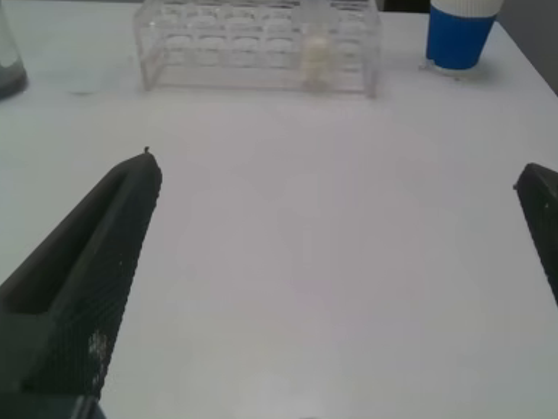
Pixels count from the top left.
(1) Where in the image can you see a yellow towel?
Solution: Not in this picture
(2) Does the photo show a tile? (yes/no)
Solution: No
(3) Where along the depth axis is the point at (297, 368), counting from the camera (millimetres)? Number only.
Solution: 263
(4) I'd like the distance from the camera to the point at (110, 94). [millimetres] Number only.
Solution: 479
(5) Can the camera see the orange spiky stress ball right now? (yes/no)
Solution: No
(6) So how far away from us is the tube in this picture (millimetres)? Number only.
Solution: 459
